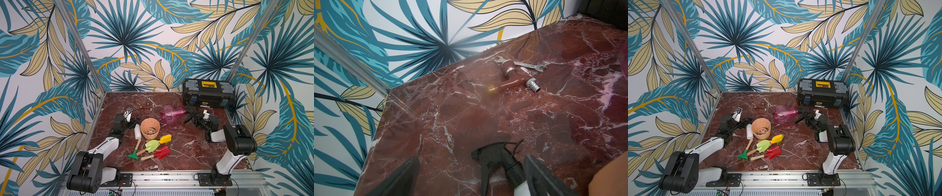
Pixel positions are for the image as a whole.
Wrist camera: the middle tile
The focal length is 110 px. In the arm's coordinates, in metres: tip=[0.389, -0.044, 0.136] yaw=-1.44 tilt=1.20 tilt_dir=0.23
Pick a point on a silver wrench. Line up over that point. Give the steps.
Silver wrench: at (526, 65)
Going straight down, the gripper lands at: (487, 177)
Error right in the picture ≈ 0.136 m
Error up in the picture ≈ 0.244 m
Picture right, in the arm's axes = (cos(yaw), sin(yaw)) = (cos(-1.44), sin(-1.44)) = (0.130, -0.991)
Picture up, in the arm's axes = (-sin(yaw), cos(yaw)) = (0.991, 0.130)
Move = error right × picture right + error up × picture up = 0.136 × (0.130, -0.991) + 0.244 × (0.991, 0.130) = (0.259, -0.103) m
New position = tip + move = (0.389, -0.044) + (0.259, -0.103) = (0.648, -0.147) m
Length of the move = √(0.259² + (-0.103)²) = 0.279 m
Lined up to begin with (within 0.02 m)? 0.279 ≥ 0.02, so no
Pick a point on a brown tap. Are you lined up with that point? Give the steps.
Brown tap: at (511, 80)
Going straight down, the gripper lands at: (487, 177)
Error right in the picture ≈ 0.079 m
Error up in the picture ≈ 0.185 m
Picture right, in the arm's axes = (cos(yaw), sin(yaw)) = (cos(-1.44), sin(-1.44)) = (0.130, -0.991)
Picture up, in the arm's axes = (-sin(yaw), cos(yaw)) = (0.991, 0.130)
Move = error right × picture right + error up × picture up = 0.079 × (0.130, -0.991) + 0.185 × (0.991, 0.130) = (0.194, -0.054) m
New position = tip + move = (0.389, -0.044) + (0.194, -0.054) = (0.583, -0.098) m
Length of the move = √(0.194² + (-0.054)²) = 0.201 m
Lined up (within 0.02 m)? 0.201 ≥ 0.02, so no
